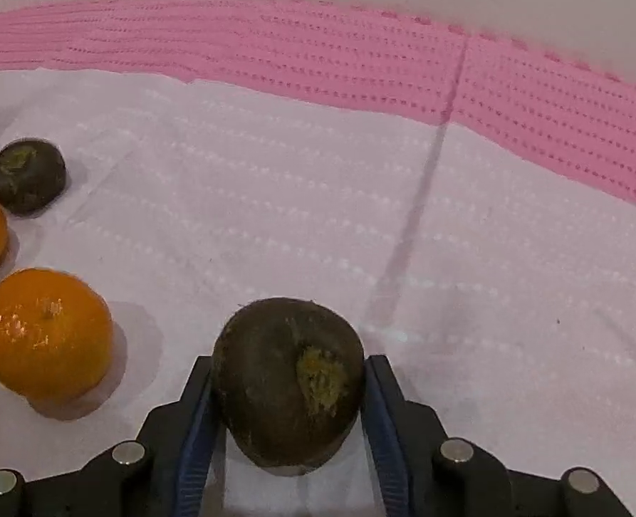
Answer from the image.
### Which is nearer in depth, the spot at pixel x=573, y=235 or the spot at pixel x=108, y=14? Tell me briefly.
The spot at pixel x=573, y=235, it seems.

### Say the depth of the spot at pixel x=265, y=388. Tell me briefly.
9.7 centimeters or so.

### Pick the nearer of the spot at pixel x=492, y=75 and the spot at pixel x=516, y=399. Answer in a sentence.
The spot at pixel x=516, y=399 is the nearer one.

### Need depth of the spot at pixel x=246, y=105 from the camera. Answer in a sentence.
The camera is 21.9 centimeters from the spot at pixel x=246, y=105.

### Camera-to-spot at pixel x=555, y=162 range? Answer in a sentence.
It's about 20.0 centimeters away.

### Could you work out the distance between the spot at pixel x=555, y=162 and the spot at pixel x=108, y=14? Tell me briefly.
Looks like 37.7 centimeters.

